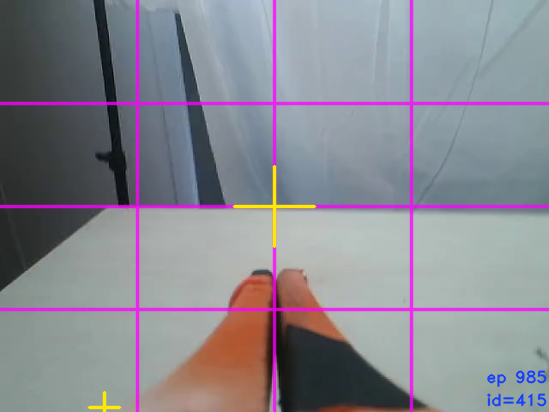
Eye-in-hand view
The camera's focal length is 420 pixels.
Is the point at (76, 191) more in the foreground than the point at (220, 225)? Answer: nope
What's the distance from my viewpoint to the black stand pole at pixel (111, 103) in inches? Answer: 31.4 inches
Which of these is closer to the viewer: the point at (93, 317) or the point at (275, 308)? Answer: the point at (275, 308)
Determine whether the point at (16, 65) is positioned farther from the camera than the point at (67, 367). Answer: yep
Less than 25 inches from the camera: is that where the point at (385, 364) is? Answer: yep
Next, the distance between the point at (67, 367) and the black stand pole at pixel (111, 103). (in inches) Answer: 20.3 inches
